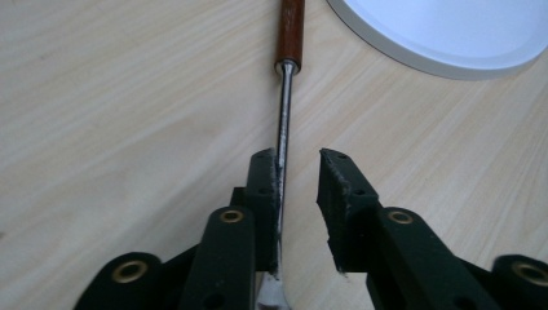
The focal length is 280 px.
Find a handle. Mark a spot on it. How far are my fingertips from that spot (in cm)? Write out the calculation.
Where the fingertips would meet: pixel (298, 173), depth ≈ 11.4 cm
Handle: pixel (291, 16), depth ≈ 18.6 cm
Forward = object depth - fingertip depth = 18.6 - 11.4 = 7.2 cm
Right of the fingertips ≈ 0.2 cm
Down from the fingertips ≈ -10.0 cm
Distance = √(forward² + right² + down²) = √(7.2² + 0.2² + (-10.0)²) = 12.3 cm
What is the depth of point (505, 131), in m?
0.20
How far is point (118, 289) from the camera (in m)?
0.05
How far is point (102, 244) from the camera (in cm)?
13.7
